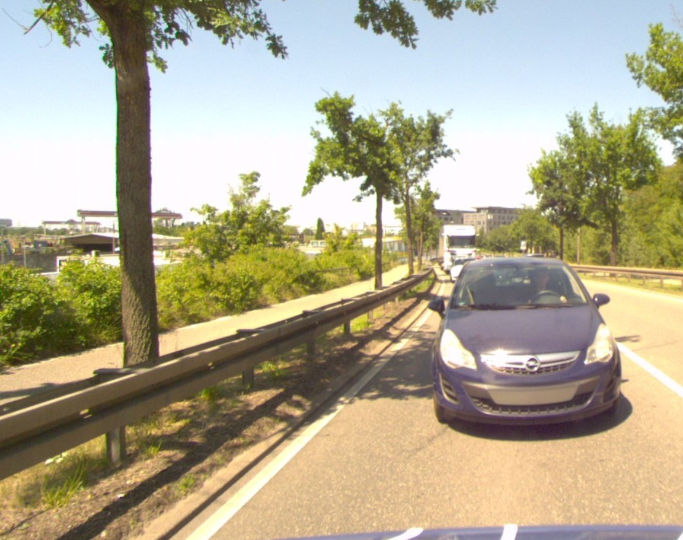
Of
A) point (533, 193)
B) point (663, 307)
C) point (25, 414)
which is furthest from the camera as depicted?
point (533, 193)

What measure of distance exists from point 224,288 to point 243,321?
89 centimetres

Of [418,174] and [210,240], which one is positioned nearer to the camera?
[210,240]

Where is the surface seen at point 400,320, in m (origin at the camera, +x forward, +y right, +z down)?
(12.58, 1.43, 1.17)

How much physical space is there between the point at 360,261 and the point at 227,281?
57.9ft

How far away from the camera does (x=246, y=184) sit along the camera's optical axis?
24.6m

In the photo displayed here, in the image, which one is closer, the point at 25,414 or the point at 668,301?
the point at 25,414

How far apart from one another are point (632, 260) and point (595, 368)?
39.3 metres

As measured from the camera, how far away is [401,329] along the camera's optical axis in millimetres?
11648

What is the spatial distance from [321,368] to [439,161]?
2301cm

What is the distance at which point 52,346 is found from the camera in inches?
364

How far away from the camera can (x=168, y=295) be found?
1245 cm

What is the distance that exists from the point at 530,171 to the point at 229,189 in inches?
918

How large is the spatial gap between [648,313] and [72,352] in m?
11.6

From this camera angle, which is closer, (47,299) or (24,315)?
(24,315)

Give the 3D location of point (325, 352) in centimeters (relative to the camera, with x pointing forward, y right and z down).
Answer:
(931, -13, 134)

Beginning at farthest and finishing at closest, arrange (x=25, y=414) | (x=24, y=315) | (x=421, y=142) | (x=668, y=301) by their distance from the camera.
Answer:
1. (x=421, y=142)
2. (x=668, y=301)
3. (x=24, y=315)
4. (x=25, y=414)

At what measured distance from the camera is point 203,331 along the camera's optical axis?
12.4 meters

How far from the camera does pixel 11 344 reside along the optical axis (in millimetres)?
8679

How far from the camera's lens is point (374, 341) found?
9.89 metres

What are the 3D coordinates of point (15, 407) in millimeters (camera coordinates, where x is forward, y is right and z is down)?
(6969, -3147, 1415)

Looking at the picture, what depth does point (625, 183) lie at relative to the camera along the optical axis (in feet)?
76.4

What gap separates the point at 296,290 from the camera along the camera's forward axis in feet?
63.7
